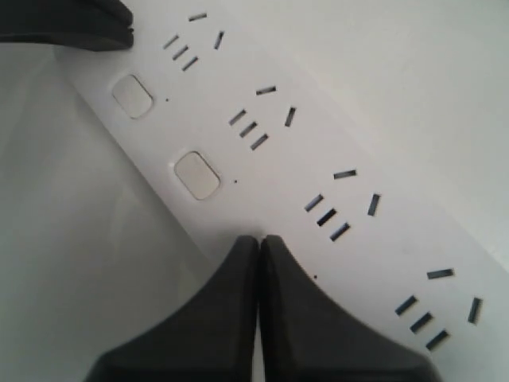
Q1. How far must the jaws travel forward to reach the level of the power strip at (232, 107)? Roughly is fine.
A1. about 0.04 m

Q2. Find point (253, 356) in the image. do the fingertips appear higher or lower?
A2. higher

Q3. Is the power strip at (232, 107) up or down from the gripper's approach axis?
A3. up

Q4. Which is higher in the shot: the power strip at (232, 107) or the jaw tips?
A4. the power strip at (232, 107)

